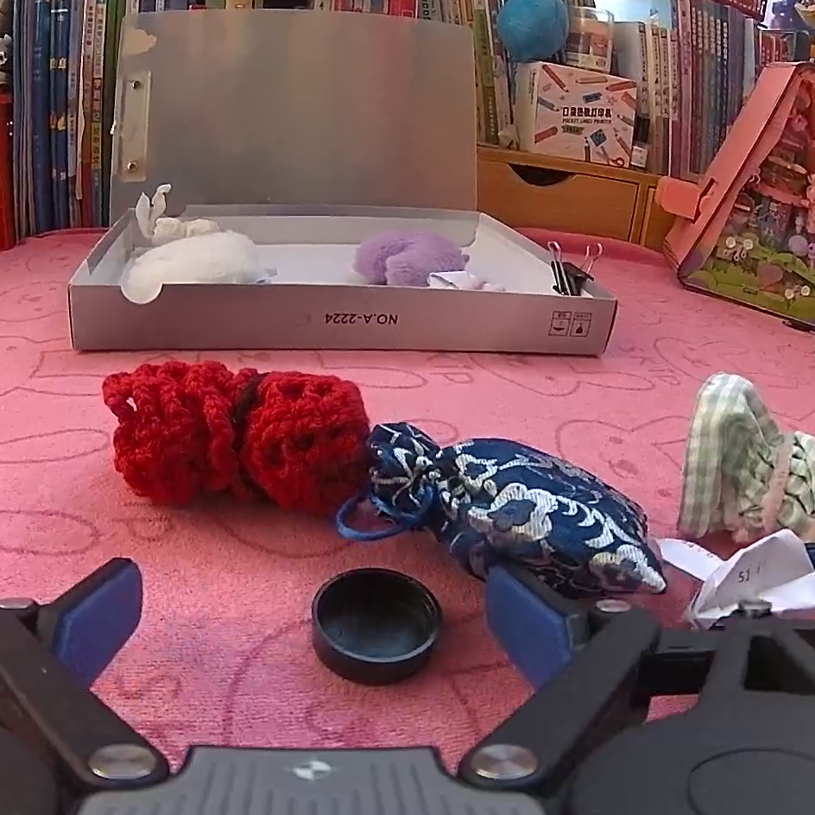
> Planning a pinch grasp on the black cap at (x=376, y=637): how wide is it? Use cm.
approx. 3.3cm
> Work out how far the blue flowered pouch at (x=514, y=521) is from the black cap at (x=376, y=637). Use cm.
approx. 4.7cm
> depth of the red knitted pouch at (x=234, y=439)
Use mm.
approx. 195mm
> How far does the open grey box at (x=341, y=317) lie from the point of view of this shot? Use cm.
approx. 31.9cm
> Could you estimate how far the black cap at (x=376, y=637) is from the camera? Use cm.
approx. 16.0cm
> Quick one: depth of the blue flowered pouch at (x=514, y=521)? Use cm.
approx. 14.6cm
